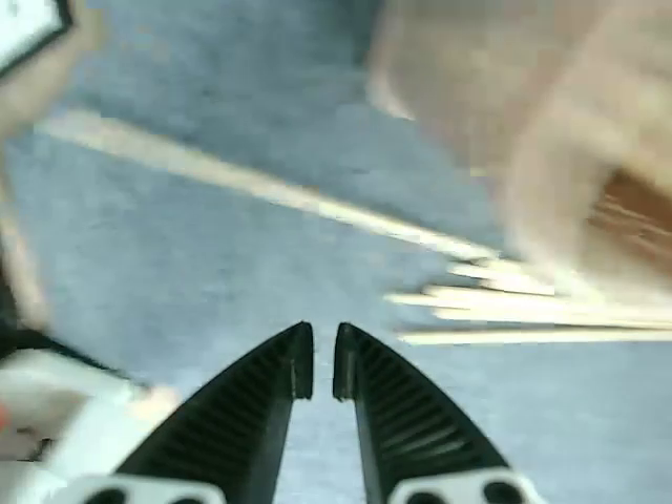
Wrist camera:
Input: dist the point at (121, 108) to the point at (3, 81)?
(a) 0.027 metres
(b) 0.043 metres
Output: b
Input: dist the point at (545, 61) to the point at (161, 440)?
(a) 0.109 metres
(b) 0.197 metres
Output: b
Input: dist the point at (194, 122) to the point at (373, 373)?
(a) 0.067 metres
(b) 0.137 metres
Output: b
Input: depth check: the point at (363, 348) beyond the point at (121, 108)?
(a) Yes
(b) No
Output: b
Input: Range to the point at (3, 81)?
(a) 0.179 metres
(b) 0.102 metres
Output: a
